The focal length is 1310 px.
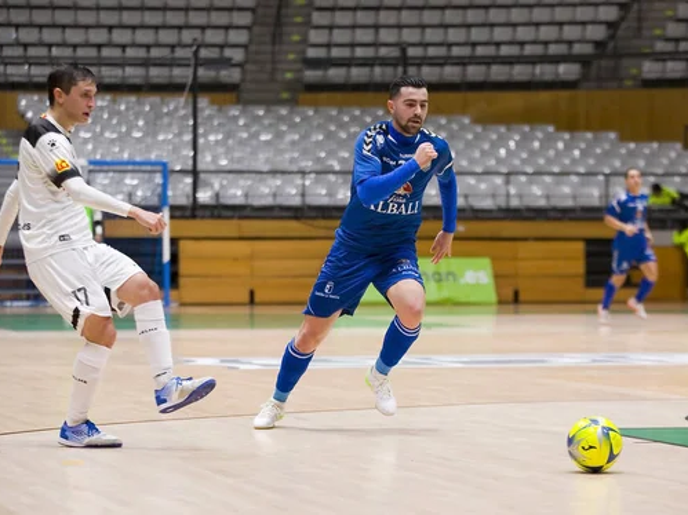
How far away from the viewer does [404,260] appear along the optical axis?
777cm

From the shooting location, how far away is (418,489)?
538 centimetres

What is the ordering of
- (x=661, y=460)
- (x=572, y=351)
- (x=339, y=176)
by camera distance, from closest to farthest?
(x=661, y=460) < (x=572, y=351) < (x=339, y=176)

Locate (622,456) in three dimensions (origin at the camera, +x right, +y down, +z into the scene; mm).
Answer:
(1332, 953, 6278)

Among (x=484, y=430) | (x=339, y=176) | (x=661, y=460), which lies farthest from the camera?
(x=339, y=176)

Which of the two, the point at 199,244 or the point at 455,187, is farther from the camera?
the point at 199,244

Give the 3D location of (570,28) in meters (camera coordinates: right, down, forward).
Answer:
(4.92, -4.99, 28.51)

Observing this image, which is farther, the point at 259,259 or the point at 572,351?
the point at 259,259

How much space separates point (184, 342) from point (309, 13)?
638 inches

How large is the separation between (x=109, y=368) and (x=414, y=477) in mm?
5827

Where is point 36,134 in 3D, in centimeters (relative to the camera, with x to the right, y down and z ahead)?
(-161, -65, 682)

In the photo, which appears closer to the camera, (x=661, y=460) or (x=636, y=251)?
(x=661, y=460)

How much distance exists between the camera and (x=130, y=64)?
1007 inches

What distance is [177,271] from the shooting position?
73.6 ft

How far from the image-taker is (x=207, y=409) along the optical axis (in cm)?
827

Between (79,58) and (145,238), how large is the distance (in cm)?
586

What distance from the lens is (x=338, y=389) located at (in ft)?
31.3

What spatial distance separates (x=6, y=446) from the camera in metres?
6.55

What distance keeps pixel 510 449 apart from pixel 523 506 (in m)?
1.51

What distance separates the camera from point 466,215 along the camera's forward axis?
2376cm

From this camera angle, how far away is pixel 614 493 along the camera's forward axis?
527 cm

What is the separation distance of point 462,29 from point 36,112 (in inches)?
376

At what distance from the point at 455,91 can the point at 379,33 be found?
2113 mm
